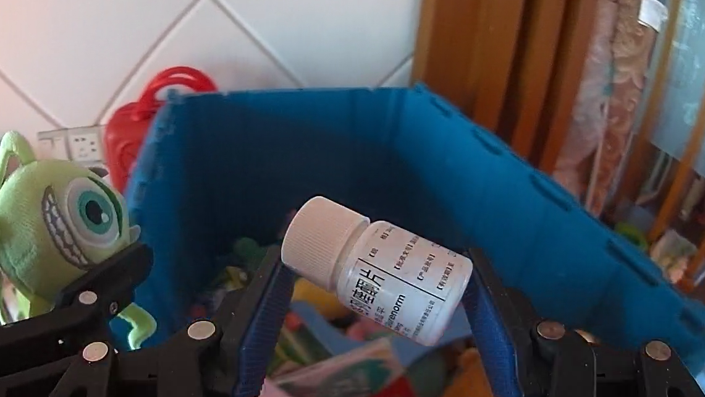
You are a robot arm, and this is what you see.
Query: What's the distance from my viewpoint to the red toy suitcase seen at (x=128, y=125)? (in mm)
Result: 541
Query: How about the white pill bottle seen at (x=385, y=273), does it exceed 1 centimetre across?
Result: Yes
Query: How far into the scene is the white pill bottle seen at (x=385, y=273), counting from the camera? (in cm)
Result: 9.1
